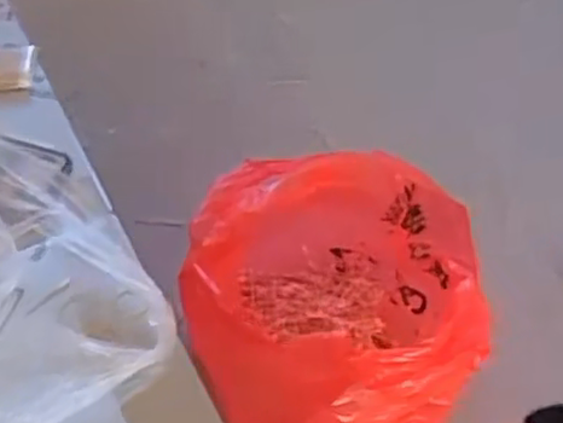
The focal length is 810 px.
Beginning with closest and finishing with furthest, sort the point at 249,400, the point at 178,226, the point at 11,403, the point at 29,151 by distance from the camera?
the point at 11,403
the point at 29,151
the point at 249,400
the point at 178,226

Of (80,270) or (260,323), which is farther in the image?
(260,323)

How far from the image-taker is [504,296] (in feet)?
3.669

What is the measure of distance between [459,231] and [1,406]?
595mm

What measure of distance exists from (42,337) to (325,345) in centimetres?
28.9

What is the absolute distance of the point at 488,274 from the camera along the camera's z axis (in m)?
1.133

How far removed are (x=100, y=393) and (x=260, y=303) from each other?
0.540 meters

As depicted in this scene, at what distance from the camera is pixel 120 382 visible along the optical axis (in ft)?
1.989

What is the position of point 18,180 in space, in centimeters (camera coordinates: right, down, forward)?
(-21.9, -2.5, 68.5)

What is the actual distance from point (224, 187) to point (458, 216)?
0.295 m

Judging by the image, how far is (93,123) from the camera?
1.373 metres

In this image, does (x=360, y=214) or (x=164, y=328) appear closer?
(x=164, y=328)

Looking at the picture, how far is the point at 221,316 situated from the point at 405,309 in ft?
1.140

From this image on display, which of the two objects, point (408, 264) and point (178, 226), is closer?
point (408, 264)

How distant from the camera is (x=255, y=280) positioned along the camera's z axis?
116.2 centimetres

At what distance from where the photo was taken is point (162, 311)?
2.047 feet

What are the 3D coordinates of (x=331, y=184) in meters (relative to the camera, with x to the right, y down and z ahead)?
(0.060, -0.032, 0.972)

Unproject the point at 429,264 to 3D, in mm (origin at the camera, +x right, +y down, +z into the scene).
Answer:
(186, 66, 1018)

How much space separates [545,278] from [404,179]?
259mm

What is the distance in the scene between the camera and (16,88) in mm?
812

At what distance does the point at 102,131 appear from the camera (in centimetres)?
137.7

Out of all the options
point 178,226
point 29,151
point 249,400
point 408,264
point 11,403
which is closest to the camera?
point 11,403

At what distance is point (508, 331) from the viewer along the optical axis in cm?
111.0
